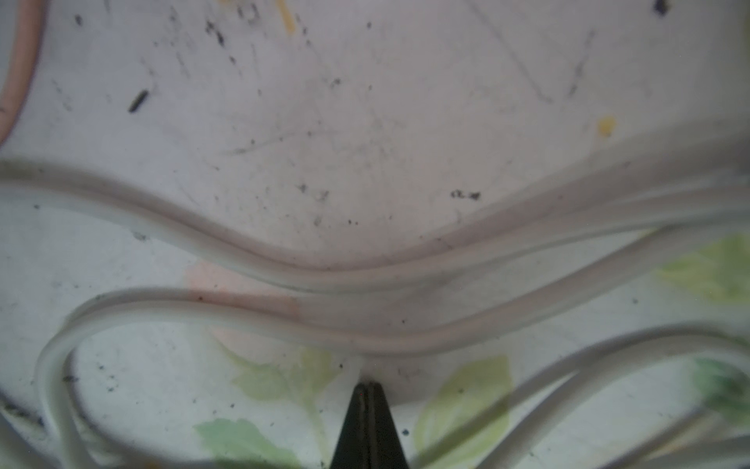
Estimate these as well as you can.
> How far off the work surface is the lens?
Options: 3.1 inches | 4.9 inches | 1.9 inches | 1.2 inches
3.1 inches
